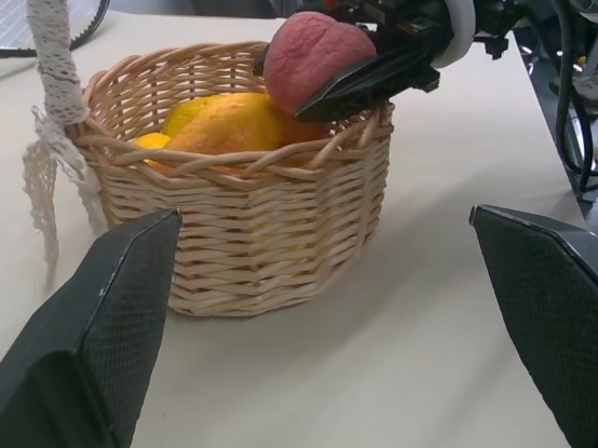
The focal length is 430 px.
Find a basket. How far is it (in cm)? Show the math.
Location: (280, 221)
Endpoints: (99, 179), (385, 179)
Apparent size = 385 - 99 = 286 px
Real size: about 14.6 cm
Depth = focal length * real size / apparent size = 430 * 14.6 / 286 = 22.0 cm
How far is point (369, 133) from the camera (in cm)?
20.3
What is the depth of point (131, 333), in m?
0.070
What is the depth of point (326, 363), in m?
0.223
